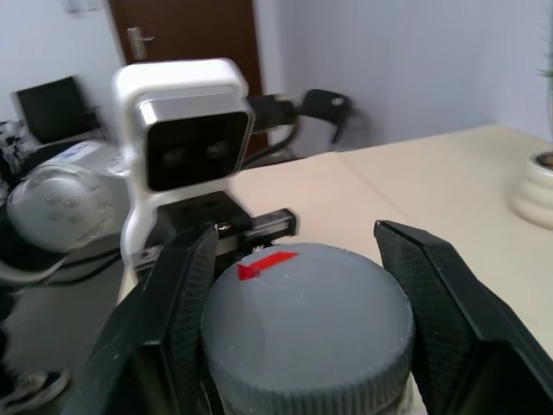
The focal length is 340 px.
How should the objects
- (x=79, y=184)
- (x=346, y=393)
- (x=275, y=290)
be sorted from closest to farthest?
(x=346, y=393), (x=275, y=290), (x=79, y=184)

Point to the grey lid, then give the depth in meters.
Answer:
[307, 319], 0.073 meters

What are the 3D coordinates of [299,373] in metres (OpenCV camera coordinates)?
(0.005, 0.031, 0.063)

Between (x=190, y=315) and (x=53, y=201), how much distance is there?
18.1cm

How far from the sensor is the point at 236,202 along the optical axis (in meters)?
0.157

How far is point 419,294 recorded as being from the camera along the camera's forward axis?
74 mm

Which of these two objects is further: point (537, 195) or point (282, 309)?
point (537, 195)

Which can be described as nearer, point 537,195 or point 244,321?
point 244,321

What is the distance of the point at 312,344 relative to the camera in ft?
0.221

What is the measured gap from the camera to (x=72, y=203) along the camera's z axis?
0.681 feet

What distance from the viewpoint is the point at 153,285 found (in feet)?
0.214

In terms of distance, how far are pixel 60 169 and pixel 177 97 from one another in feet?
0.417

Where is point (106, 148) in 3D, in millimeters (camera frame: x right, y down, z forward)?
(-112, -40, 230)

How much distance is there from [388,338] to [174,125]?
0.095 m

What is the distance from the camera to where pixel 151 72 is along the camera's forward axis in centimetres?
12.0

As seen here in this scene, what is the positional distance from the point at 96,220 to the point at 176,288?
180mm

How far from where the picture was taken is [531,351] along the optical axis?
5.6 cm

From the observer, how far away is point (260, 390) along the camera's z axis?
61 mm
